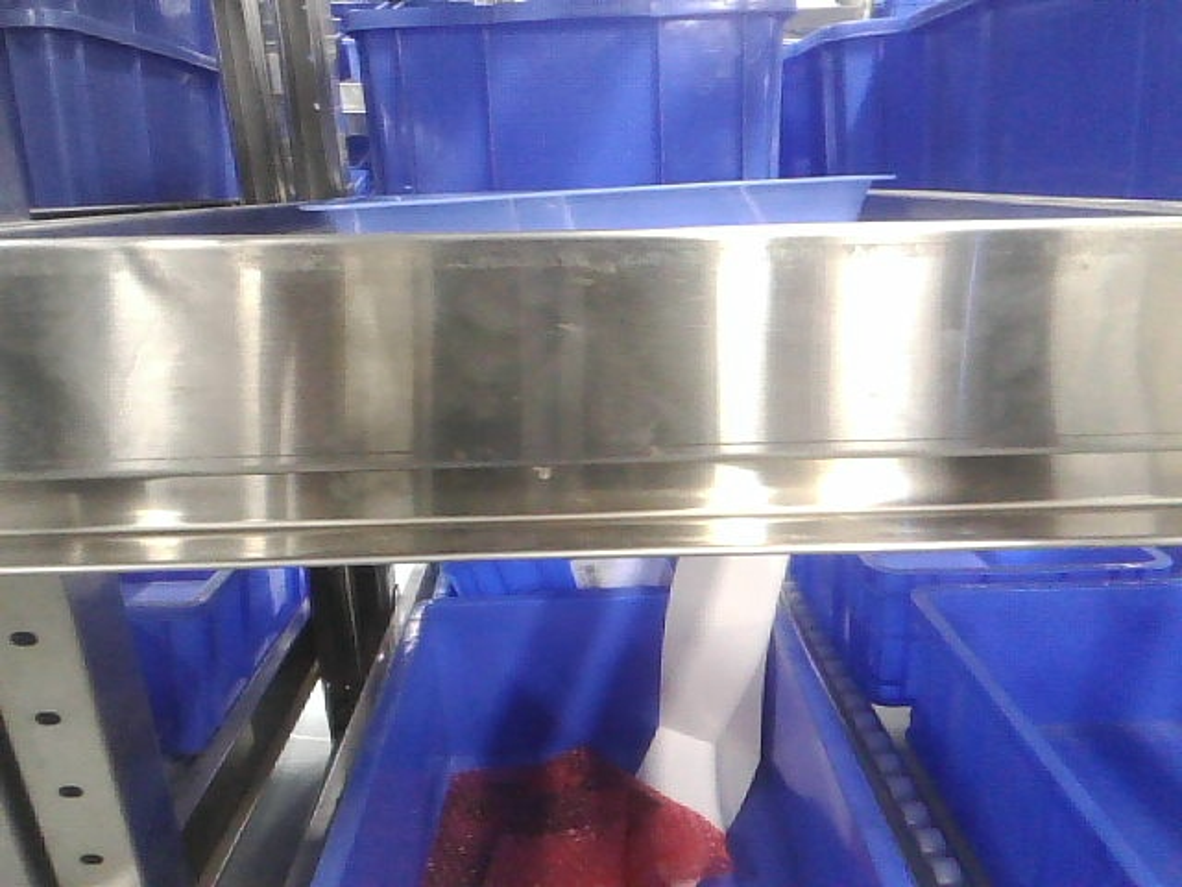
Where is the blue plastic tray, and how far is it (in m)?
(808, 196), 0.500 m
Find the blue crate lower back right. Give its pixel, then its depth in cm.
(870, 595), 99.3 cm
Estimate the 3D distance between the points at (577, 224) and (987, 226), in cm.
26.7
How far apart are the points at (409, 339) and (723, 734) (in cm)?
71.1
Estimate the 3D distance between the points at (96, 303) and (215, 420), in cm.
4.6
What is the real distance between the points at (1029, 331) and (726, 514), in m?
0.109
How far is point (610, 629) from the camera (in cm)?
89.2
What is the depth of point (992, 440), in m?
0.274
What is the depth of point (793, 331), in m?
0.263
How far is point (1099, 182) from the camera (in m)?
0.558
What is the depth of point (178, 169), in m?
0.917
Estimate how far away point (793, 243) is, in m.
0.257
